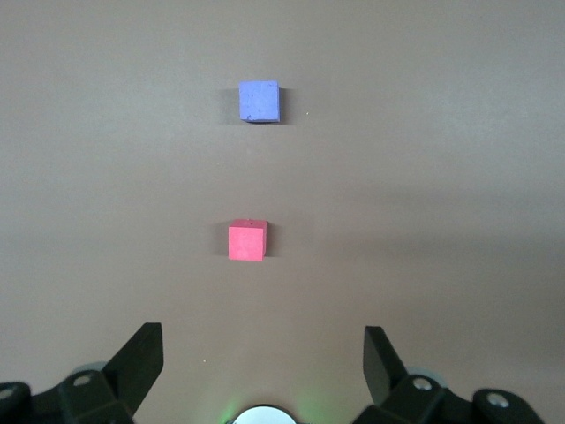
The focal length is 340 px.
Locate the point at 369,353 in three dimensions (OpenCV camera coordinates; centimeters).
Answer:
(3.6, 5.9, 14.5)

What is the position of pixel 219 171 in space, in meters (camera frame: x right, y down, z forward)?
(-0.120, -0.080, 0.623)

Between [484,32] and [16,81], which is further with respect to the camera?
[16,81]

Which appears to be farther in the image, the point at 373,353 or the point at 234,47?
the point at 234,47

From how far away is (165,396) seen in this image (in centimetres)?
72.0

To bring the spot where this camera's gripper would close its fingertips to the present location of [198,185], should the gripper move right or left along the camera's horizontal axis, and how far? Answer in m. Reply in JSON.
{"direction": "left", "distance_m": 0.150}

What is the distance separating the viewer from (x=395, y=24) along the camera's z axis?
1.853ft

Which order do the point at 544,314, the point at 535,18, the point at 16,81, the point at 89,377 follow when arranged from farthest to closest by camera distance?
1. the point at 544,314
2. the point at 16,81
3. the point at 535,18
4. the point at 89,377

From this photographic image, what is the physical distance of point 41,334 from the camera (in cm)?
69.9

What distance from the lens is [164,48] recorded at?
58.4 centimetres

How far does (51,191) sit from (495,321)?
888 mm

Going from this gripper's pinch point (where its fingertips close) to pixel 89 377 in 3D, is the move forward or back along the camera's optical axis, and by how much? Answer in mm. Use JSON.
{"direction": "back", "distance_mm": 59}

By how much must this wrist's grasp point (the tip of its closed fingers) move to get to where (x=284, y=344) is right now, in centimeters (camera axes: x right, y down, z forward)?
(0.9, 19.5, 52.2)

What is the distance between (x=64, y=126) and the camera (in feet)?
2.02

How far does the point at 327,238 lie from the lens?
2.101 feet

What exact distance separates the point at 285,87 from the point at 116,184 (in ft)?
1.17

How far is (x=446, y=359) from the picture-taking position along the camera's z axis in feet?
2.23

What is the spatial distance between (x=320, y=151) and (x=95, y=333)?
1.905ft

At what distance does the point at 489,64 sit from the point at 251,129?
420 millimetres

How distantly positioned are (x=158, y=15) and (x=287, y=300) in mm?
558

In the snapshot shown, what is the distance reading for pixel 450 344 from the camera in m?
0.68

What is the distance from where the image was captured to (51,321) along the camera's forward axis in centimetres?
69.3

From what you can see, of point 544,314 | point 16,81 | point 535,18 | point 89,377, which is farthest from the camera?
point 544,314

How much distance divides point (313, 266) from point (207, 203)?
233 millimetres

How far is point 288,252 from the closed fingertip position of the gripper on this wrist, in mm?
484

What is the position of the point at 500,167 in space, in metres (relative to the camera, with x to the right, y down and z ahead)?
(0.383, -0.086, 0.606)

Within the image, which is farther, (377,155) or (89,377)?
(377,155)
